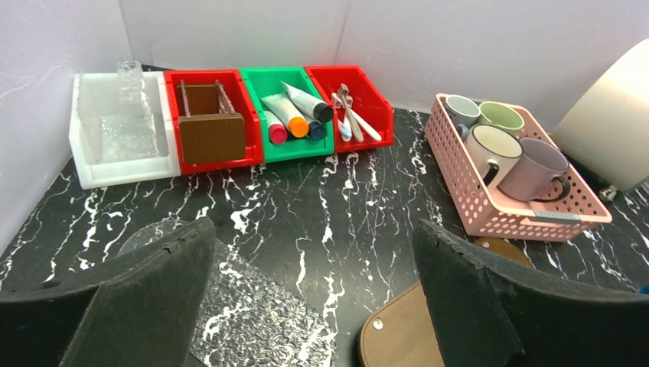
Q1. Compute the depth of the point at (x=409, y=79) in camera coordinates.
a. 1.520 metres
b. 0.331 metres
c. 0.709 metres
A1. c.

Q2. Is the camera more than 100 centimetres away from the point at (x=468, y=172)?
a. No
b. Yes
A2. a.

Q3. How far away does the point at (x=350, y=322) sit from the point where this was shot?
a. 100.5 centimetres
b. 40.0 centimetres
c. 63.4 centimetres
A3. b.

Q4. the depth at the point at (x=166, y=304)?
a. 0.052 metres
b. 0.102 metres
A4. b.

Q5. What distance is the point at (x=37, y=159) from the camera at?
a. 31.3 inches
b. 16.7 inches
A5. b.

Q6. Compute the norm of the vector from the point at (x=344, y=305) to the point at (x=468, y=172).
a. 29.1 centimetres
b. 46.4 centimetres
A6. a.

